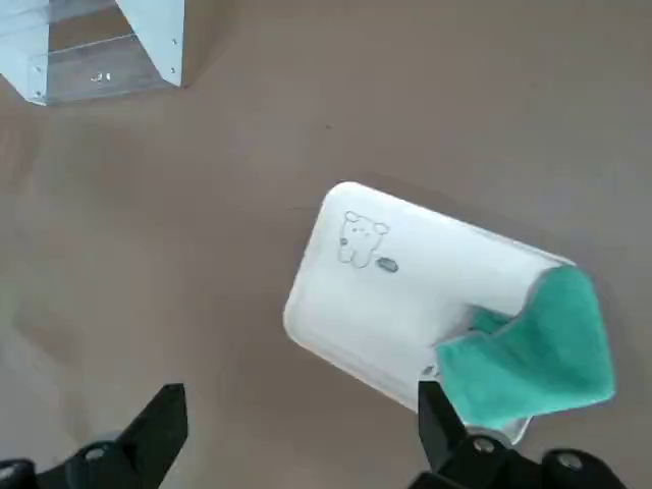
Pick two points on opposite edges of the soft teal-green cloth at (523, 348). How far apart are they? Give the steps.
Actual span ≈ 16.3 cm
Edges: (439, 371), (603, 328)
Span in the image = √((603 - 439)² + (371 - 328)²) = 170 px
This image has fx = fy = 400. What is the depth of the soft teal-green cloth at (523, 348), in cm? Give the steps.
Depth = focal length × actual span / span in the image = 400 × 16.3 / 170 = 38.4 cm
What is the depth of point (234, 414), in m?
0.573
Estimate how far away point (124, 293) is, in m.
0.664
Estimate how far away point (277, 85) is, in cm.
54.2
